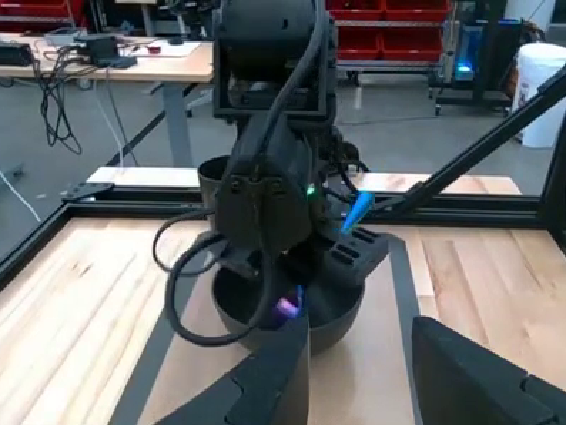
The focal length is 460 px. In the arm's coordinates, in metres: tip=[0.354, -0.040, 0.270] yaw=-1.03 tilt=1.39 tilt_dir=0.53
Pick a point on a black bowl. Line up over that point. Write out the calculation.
Black bowl: pixel (332, 300)
Going straight down, the gripper lands: below the image
Offset right in the image ≈ 0.007 m
Offset up in the image ≈ 0.297 m
Image right, in the arm's axes = (cos(yaw), sin(yaw)) = (cos(-1.03), sin(-1.03)) = (0.515, -0.857)
Image up, in the arm's axes = (-sin(yaw), cos(yaw)) = (0.857, 0.515)
Move = offset right × image right + offset up × image up = 0.007 × (0.515, -0.857) + 0.297 × (0.857, 0.515) = (0.258, 0.147) m
New position = tip + move = (0.354, -0.040) + (0.258, 0.147) = (0.612, 0.107) m
Distance to move = √(0.258² + 0.147²) = 0.297 m
Lined up before the move (within 0.02 m)? 0.297 ≥ 0.02, so no
